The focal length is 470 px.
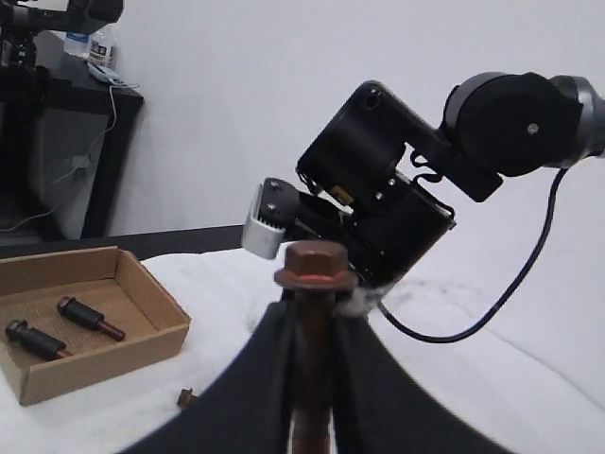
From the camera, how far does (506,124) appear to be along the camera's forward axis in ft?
0.91

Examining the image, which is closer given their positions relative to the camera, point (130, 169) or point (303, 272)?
point (303, 272)

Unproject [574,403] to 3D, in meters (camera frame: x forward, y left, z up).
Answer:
(0.677, -0.390, -0.283)

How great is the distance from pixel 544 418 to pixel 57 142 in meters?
1.71

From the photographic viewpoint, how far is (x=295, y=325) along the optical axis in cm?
10.5

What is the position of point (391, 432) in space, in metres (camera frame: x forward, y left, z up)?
(0.066, -0.012, -0.031)

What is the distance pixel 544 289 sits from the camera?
0.73 m

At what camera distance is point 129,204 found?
4.926 ft

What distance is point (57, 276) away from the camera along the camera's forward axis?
515mm

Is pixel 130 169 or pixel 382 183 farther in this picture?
pixel 130 169

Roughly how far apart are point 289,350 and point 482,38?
0.72 m

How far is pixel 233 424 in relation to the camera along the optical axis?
0.07 metres

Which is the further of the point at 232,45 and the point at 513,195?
the point at 232,45

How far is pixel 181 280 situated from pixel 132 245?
0.10 metres

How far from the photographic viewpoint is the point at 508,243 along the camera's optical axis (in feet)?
2.48

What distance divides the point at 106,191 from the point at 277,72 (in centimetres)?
78.5

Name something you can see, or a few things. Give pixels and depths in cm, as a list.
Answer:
- rusty bolt [312, 363]: 10.6 cm

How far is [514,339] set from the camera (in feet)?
2.51
